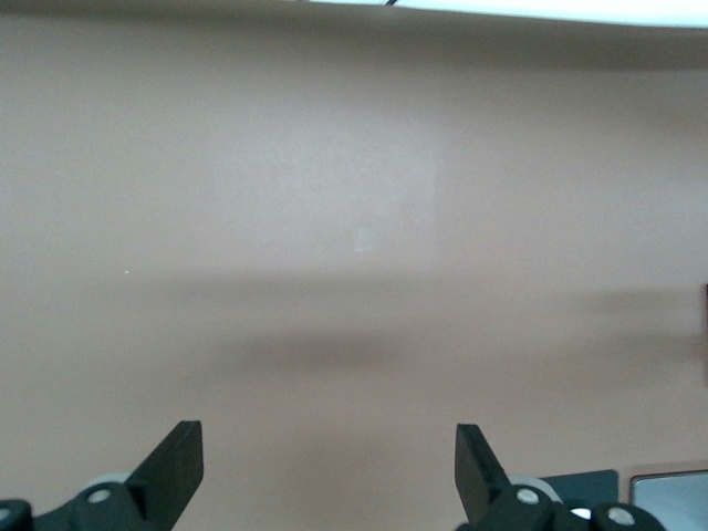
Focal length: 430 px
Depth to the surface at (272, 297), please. 55 cm
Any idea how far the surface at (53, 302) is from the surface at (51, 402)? 13 cm
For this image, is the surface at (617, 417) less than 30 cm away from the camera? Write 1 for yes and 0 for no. 0
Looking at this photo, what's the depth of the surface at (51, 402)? 54 cm
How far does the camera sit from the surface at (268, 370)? 56 cm
